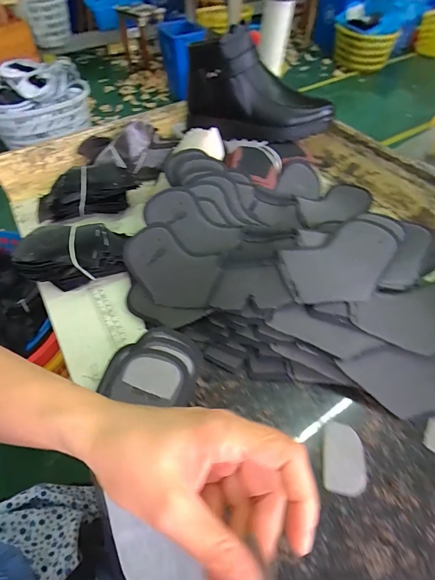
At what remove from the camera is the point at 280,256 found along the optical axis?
0.37 m

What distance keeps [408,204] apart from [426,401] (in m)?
0.33

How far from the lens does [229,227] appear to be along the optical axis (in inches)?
17.13

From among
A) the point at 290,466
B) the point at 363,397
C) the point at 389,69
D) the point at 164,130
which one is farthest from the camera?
the point at 389,69

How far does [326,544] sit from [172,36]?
108.59 inches

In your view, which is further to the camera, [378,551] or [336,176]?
[336,176]

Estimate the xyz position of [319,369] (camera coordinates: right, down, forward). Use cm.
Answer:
(10.4, 8.1, 33.6)

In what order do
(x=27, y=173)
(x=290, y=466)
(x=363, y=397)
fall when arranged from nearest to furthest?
(x=290, y=466)
(x=363, y=397)
(x=27, y=173)

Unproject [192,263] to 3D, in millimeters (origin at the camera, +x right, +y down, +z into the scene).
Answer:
(-32, -33, 415)

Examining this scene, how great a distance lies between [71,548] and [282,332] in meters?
0.31

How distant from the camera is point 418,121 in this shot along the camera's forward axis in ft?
7.09

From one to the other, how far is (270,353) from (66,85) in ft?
7.37

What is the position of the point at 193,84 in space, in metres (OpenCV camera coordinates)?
(-0.040, -0.333, 0.531)

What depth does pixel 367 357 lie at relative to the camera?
0.33 m

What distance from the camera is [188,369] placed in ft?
1.15

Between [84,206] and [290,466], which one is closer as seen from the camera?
[290,466]

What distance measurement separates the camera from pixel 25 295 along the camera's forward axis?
1.00 meters

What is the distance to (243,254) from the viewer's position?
394mm

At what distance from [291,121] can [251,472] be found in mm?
519

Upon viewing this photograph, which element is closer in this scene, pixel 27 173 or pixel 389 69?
pixel 27 173

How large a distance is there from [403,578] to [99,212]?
57.6 centimetres

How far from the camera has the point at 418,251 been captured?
0.41m

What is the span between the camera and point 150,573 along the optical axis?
9.34 inches
